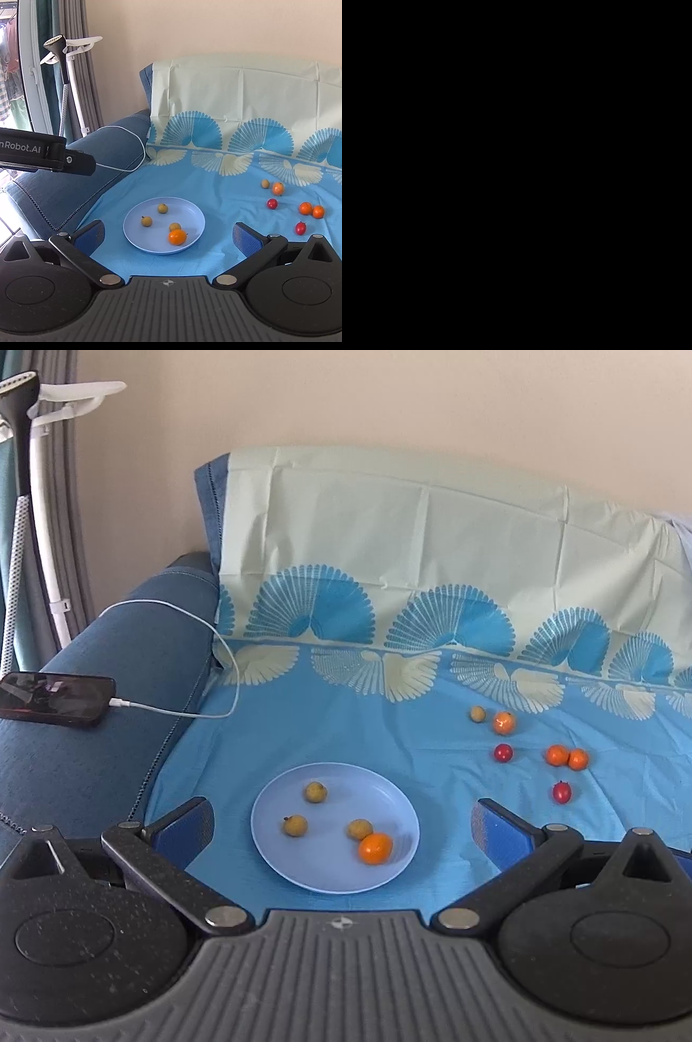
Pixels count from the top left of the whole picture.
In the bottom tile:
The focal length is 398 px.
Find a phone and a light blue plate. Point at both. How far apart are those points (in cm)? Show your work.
Phone: at (52, 699), depth ≈ 34.0 cm
Light blue plate: at (272, 845), depth ≈ 42.0 cm
Offset in the image plane ≈ 28.4 cm
Depth offset = 42.0 − 34.0 = 8.0 cm
Distance = √(offset in the image plane² + depth offset²) = √(28.4² + 8.0²) = 29.5 cm
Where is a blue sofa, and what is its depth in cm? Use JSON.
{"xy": [90, 744], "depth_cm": 34.1}
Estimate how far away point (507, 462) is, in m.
0.72
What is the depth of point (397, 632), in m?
0.79
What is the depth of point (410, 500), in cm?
68.3
